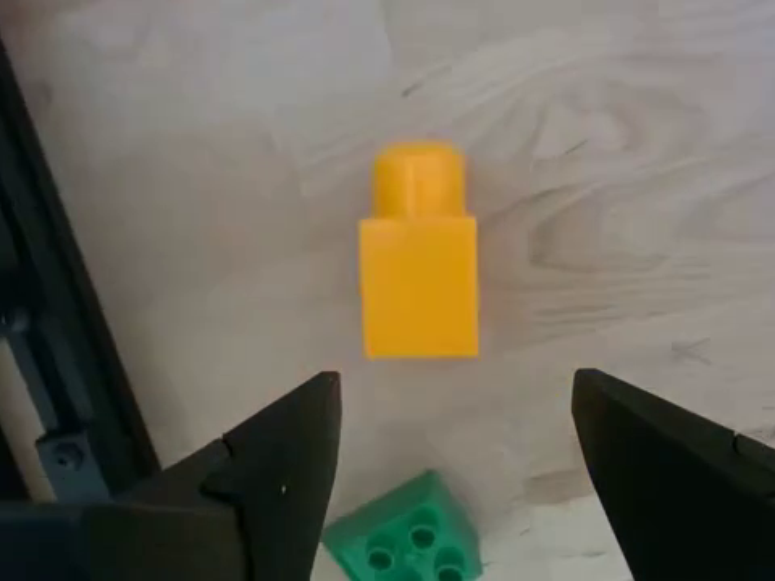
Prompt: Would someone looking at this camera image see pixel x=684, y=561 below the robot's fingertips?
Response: Yes.

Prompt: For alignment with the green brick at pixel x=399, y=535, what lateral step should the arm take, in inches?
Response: 0.5 inches left or so.

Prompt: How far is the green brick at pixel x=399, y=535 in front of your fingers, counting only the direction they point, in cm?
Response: That'd be 4.1 centimetres.

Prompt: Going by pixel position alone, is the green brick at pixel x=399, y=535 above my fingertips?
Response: No.

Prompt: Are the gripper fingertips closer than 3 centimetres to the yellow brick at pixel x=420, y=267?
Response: no

